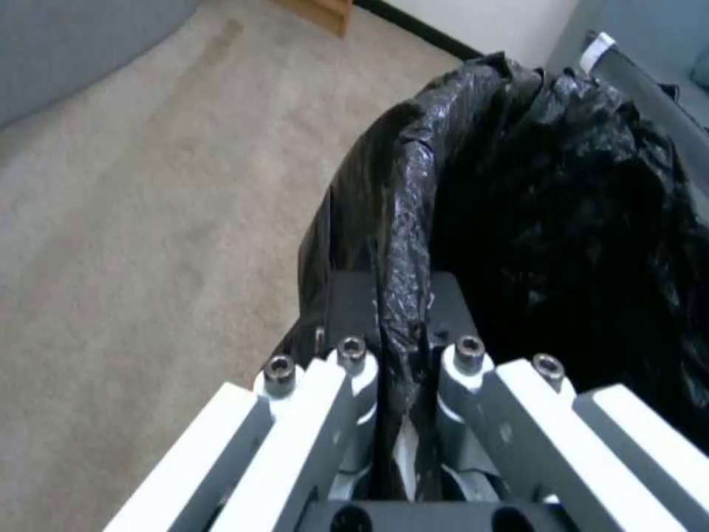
Check whether the spot at (365, 230) lies at a greater depth than the spot at (49, 24). Reply YES or NO.
NO
Which is the far one, the spot at (459, 364) or the spot at (552, 177)?
the spot at (552, 177)
What distance is the spot at (705, 108) from the camera at? No need to be exact.
37 inches
distance from camera to the spot at (469, 408)? No need to be exact.
3 inches
In this photo, does the spot at (605, 100) lie less than 10 inches from the point the shot was taken from? Reply YES or NO.
YES
